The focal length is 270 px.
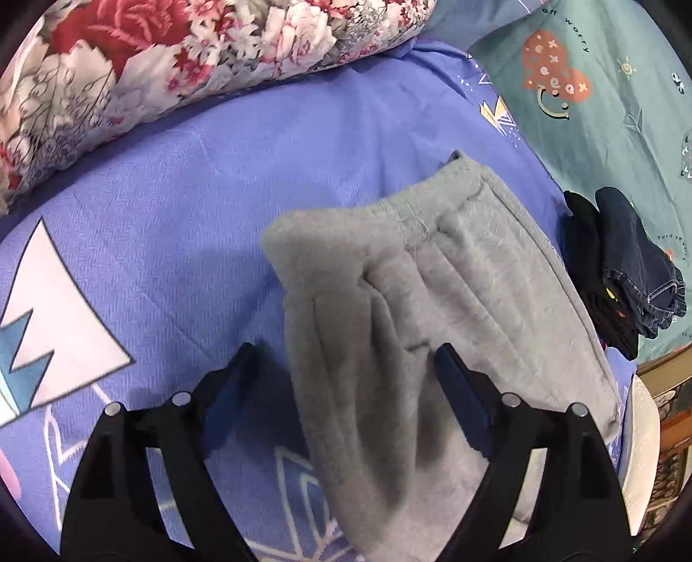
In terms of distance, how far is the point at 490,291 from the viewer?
15.5 cm

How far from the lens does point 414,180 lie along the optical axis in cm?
21.4

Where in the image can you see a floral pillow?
[142,65]

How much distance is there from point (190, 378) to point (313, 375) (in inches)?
2.16

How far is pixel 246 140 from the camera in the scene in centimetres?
15.7

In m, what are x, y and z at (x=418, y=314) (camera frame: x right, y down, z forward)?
(0.036, 0.020, 0.128)

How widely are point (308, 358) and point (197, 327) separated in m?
0.05

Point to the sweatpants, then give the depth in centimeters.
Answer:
[433, 311], 13.7 centimeters

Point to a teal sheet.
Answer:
(618,109)

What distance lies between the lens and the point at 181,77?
109 mm

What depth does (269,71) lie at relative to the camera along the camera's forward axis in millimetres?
173

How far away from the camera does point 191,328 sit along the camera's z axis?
0.342ft

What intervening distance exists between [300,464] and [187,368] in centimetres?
6.7

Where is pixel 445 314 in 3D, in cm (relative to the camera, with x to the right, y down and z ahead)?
(5.6, 2.2, 14.2)

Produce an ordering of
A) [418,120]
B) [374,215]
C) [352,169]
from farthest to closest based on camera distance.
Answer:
[418,120] > [352,169] > [374,215]

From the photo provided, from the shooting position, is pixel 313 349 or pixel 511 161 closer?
pixel 313 349

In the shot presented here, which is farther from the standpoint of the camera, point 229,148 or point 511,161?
point 511,161

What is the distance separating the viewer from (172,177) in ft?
0.40

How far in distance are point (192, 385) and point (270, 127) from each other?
0.18m

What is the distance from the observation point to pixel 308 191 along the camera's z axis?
16.4 cm
